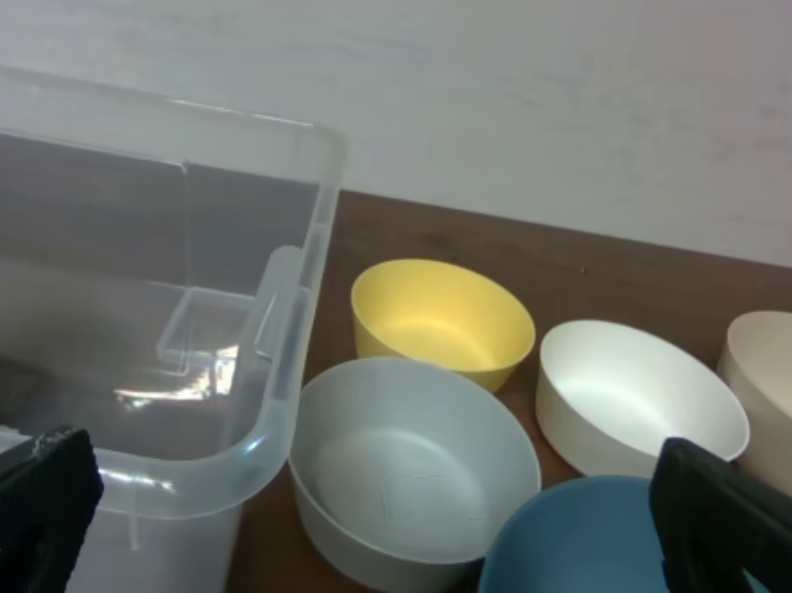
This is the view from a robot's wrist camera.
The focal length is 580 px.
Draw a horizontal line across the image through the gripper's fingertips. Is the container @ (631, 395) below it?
No
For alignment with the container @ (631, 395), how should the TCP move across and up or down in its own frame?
Right: 17.5 cm / down: 16.5 cm
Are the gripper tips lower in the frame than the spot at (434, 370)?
Yes
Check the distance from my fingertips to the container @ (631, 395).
34.2 cm
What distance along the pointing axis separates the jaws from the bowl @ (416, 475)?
15.9 cm
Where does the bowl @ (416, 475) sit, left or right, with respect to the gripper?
Right
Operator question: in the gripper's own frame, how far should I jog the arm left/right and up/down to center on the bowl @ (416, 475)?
Right: 2.6 cm / down: 15.3 cm
